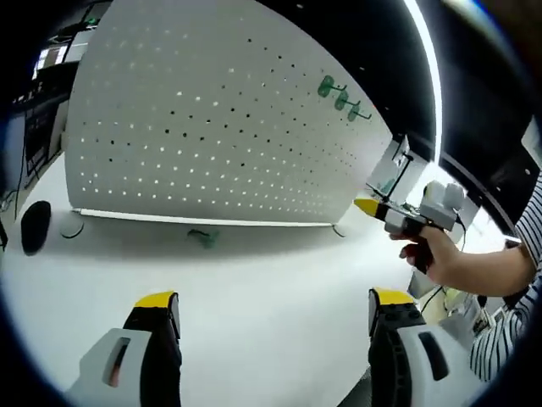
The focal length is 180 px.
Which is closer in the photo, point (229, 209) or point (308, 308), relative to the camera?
point (308, 308)

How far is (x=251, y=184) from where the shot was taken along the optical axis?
1.036 ft

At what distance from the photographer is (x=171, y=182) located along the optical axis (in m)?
0.240

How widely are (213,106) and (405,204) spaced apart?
4.176m

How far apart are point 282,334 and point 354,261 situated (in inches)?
13.23

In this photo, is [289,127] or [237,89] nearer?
[237,89]

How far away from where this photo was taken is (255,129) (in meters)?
0.251

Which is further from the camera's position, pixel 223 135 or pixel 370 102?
pixel 370 102

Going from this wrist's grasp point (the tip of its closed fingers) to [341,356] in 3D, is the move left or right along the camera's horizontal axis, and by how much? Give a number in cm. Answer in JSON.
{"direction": "right", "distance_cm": 11.0}

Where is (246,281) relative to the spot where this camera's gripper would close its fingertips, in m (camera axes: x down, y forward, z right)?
(0.061, 0.133, -0.038)

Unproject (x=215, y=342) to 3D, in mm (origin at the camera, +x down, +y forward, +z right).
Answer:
(154, 158, -66)

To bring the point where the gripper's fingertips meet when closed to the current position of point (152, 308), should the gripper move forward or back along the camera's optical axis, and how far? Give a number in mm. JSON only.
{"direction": "back", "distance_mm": 52}

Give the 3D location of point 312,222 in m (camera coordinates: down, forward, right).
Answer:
(0.039, 0.509, 0.114)

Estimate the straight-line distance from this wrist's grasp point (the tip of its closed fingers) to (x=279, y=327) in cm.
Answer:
14.4

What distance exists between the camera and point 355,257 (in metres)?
0.478

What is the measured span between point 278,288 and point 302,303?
0.049m

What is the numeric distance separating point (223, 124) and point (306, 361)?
0.347m

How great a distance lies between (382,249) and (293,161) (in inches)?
23.14

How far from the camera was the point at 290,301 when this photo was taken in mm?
260

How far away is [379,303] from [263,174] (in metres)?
0.273

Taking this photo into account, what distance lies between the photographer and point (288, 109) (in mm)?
253

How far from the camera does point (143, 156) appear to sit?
0.625 feet

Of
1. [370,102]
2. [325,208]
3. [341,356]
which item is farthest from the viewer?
[325,208]

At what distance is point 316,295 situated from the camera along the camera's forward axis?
29.2cm

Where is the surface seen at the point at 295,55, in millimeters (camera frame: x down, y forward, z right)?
(-226, 192, 34)

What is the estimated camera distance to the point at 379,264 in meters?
0.515

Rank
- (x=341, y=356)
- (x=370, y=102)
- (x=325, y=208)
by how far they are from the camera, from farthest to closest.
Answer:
1. (x=325, y=208)
2. (x=370, y=102)
3. (x=341, y=356)
